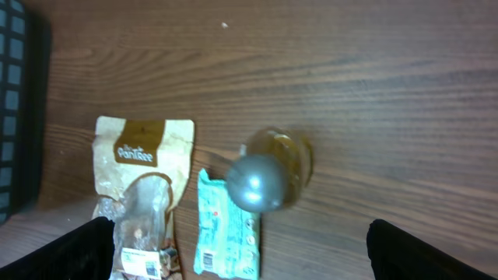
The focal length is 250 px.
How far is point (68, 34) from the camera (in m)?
0.398
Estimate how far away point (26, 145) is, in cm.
38.3
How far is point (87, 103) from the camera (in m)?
0.382
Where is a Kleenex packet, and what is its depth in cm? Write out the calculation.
Pixel: (227, 252)
Edge pixels: (199, 223), (259, 226)
Apparent size = sqrt((259 - 199)^2 + (226 - 223)^2) = 60 px
Physical size ≈ 7.0 cm
Depth = focal length * physical size / apparent size = 250 * 7.0 / 60 = 29.2 cm
